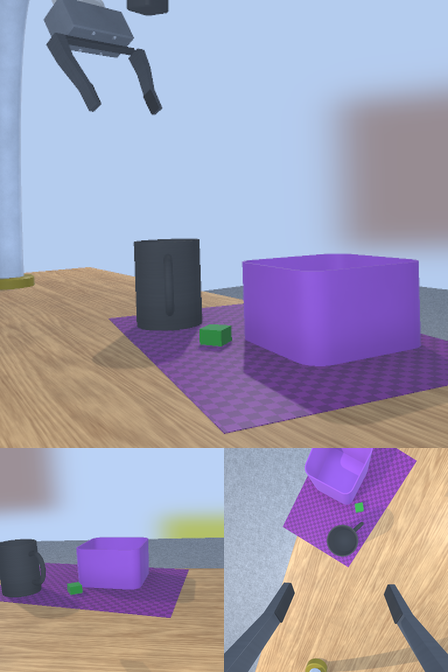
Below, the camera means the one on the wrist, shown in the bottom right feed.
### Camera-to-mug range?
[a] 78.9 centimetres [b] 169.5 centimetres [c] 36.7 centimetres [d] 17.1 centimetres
[c]

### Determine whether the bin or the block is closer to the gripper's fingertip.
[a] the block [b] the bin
[a]

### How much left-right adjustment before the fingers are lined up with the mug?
Right by 0.8 centimetres

